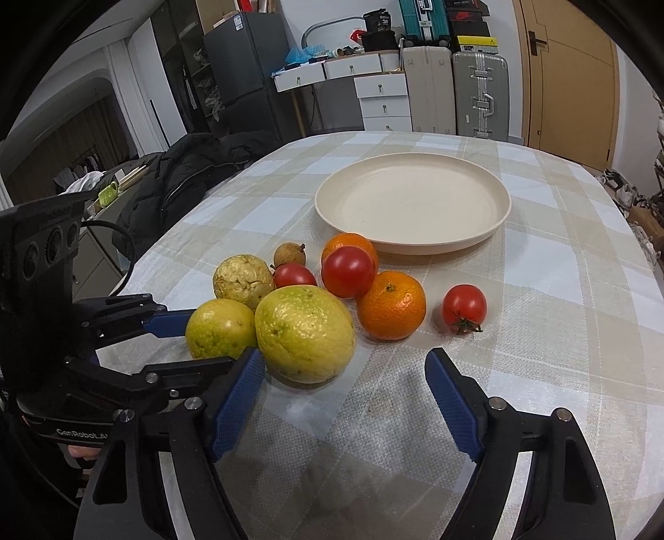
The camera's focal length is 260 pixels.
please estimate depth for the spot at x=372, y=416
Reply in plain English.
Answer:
The camera sees the spot at x=372, y=416 at a depth of 12.4 cm.
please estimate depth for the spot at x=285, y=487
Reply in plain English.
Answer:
The camera sees the spot at x=285, y=487 at a depth of 10.2 cm.
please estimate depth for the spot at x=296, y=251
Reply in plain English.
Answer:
The camera sees the spot at x=296, y=251 at a depth of 19.5 cm.
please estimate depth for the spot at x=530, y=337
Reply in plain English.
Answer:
The camera sees the spot at x=530, y=337 at a depth of 13.1 cm.
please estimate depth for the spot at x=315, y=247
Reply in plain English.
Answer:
The camera sees the spot at x=315, y=247 at a depth of 22.8 cm.
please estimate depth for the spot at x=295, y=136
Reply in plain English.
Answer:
The camera sees the spot at x=295, y=136 at a depth of 185.2 cm.
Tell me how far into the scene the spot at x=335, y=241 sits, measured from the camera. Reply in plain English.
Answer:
The spot at x=335, y=241 appears at a camera distance of 16.7 cm.
